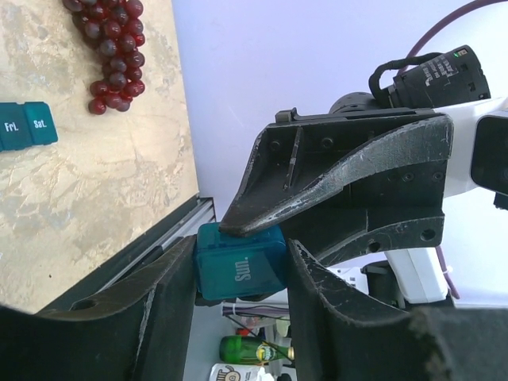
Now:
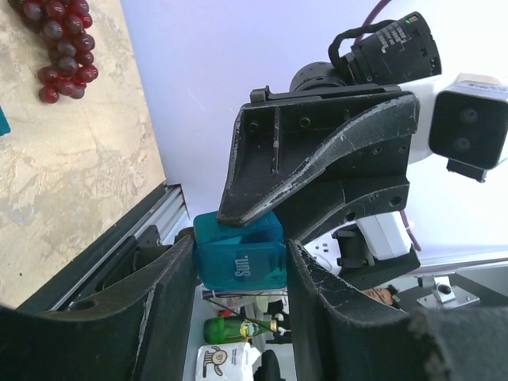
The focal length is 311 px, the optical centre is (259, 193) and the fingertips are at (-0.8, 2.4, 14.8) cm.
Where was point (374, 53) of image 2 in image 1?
[417, 85]
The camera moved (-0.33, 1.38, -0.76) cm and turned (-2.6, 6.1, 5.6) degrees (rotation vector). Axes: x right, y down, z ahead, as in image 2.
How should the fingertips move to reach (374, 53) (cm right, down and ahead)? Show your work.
Same point in image 1: (417, 85)
Lens distortion: small
With the camera's turn undone = (417, 85) rotated by (2.6, -6.1, -5.6) degrees = (368, 61)
Disparity in y = 61 − 53 = 8 px, too small to triangulate
Depth by eye ≈ 23.3 cm
Right of the camera = (x − centre x) × depth / focal length = (374 − 259) × 23.3 / 311 = 8.6 cm
Down from the camera = (y − centre y) × depth / focal length = (53 − 193) × 23.3 / 311 = -10.5 cm
From the fingertips = (right, down, depth) − fingertips = (8.6, -10.5, 23.3) − (-0.8, 2.4, 14.8) = (9.4, -12.9, 8.5) cm
If I closed now, would that point be between the fingertips? no
